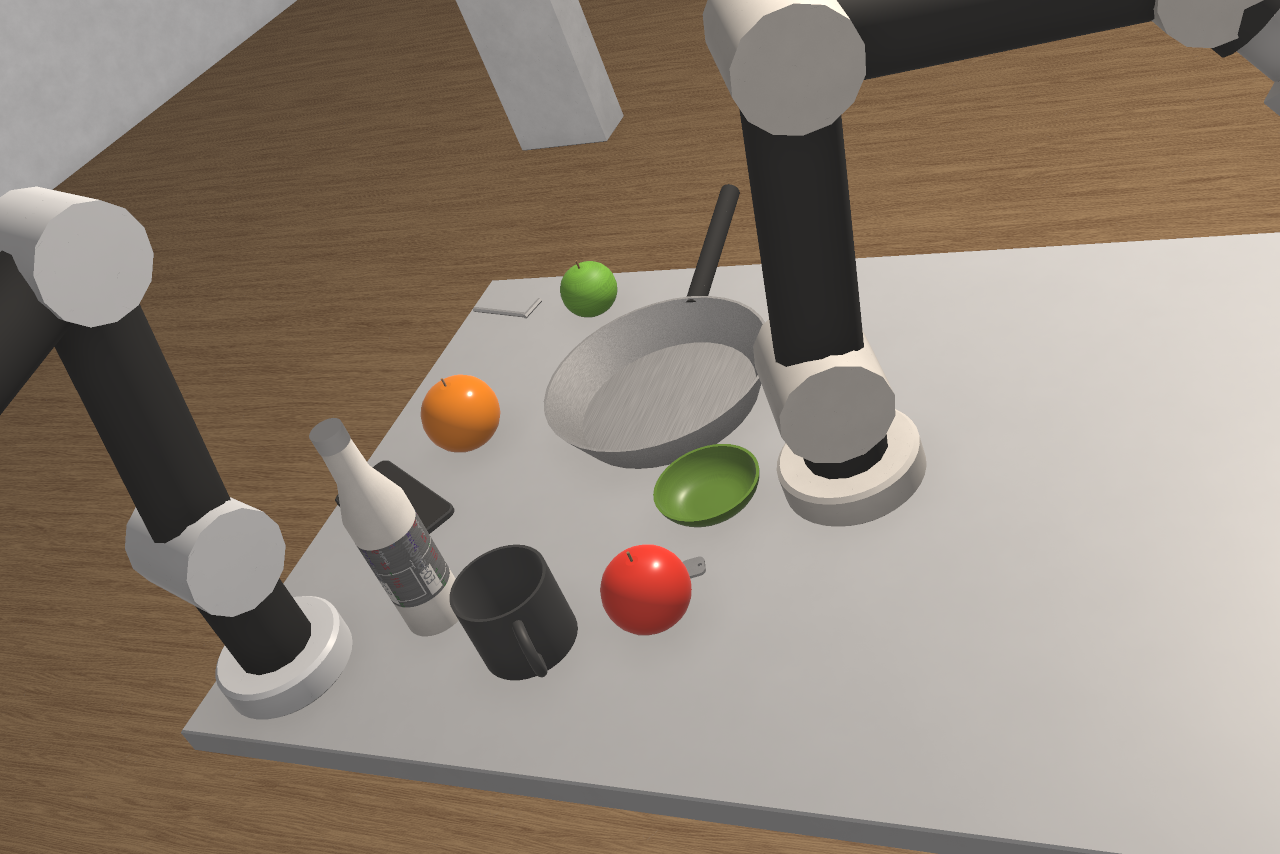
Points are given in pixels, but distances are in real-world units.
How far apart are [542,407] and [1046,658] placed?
65.5 cm

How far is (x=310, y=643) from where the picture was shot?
1373mm

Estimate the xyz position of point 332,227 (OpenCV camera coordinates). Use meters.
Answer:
(-0.765, -0.496, 3.725)

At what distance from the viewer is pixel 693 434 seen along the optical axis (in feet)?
4.62

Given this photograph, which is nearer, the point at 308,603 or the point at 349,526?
the point at 349,526

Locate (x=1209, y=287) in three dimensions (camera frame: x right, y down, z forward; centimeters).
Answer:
(52.4, -12.8, 137.9)

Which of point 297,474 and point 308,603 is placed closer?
point 308,603

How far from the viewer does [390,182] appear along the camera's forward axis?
12.500ft

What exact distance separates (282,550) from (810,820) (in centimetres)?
52.0

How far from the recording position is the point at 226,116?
4.57 m

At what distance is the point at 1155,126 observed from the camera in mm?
2839

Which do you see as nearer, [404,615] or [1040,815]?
[1040,815]

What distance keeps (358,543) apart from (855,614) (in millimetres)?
436

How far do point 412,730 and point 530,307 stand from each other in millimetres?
612

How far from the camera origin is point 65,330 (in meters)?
1.15

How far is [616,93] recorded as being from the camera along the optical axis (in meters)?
3.76

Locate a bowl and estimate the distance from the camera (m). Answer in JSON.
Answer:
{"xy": [707, 485], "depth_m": 1.401}

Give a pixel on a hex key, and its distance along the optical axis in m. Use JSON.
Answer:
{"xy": [510, 313], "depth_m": 1.757}

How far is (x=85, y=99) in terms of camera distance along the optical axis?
4.64 metres
